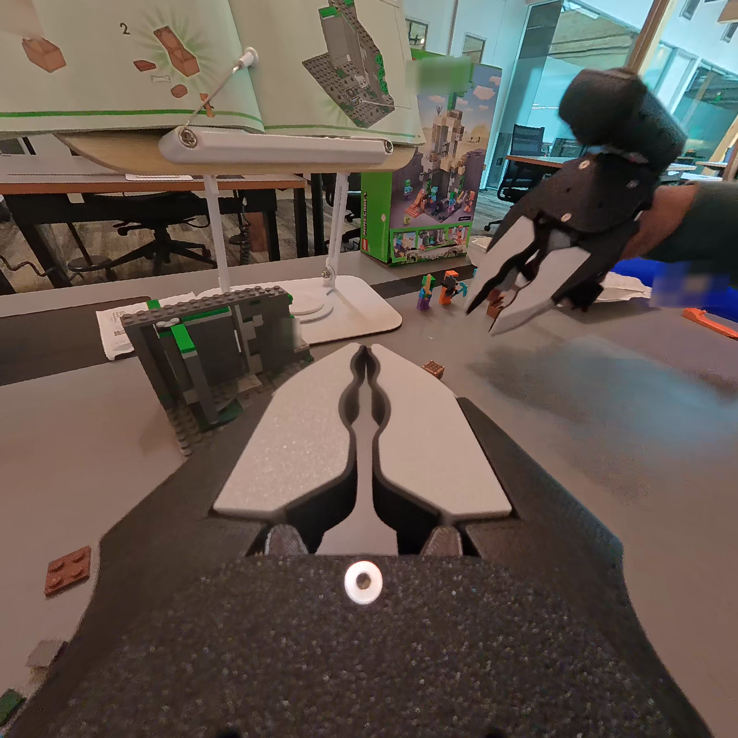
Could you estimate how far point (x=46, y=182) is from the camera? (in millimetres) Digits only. 1063
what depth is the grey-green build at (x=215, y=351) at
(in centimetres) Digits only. 24.0
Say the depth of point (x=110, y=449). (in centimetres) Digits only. 21.2
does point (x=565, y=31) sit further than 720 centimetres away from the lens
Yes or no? No.
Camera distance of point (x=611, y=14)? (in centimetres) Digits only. 437.2
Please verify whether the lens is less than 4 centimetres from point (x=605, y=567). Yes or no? No.
